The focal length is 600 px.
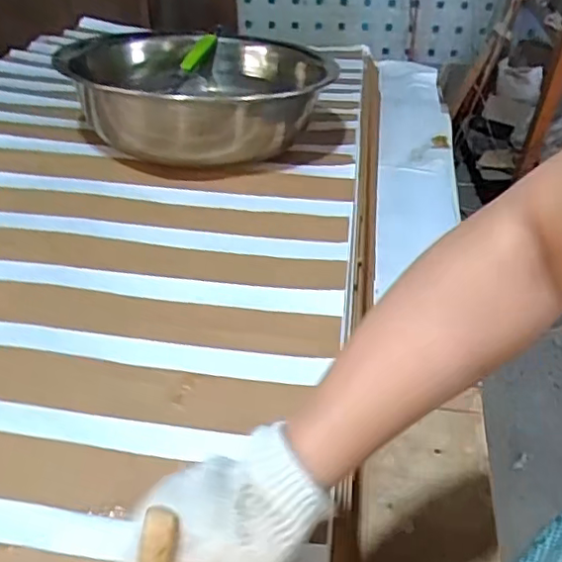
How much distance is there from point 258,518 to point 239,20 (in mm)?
1959

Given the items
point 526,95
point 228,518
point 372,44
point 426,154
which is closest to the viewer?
point 228,518

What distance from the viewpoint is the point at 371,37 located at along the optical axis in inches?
80.18

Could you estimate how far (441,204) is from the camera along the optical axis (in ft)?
3.718

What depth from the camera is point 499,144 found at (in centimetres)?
188.2

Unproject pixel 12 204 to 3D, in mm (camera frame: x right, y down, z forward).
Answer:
(-343, -98, 760)

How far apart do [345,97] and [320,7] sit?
40.96 inches

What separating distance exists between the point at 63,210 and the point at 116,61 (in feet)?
0.916

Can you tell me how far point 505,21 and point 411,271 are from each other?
6.214 ft

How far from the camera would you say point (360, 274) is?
0.728 metres

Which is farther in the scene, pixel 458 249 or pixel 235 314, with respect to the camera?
pixel 235 314

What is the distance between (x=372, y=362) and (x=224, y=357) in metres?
0.267

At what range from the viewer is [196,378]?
552mm

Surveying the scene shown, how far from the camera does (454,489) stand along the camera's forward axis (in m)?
0.659

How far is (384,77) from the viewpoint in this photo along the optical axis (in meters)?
1.352

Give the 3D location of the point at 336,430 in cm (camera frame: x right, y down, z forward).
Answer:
(3.0, 8.0, 31.6)

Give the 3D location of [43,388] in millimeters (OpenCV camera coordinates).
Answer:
(-215, 97, 537)

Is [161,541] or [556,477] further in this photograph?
[556,477]

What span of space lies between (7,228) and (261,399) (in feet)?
1.268

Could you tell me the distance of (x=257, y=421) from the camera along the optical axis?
0.522m

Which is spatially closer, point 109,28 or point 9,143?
point 9,143

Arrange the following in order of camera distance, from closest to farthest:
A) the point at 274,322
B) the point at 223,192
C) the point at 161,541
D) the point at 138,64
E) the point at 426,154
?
the point at 161,541
the point at 274,322
the point at 223,192
the point at 138,64
the point at 426,154

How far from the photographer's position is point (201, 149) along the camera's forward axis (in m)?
0.766
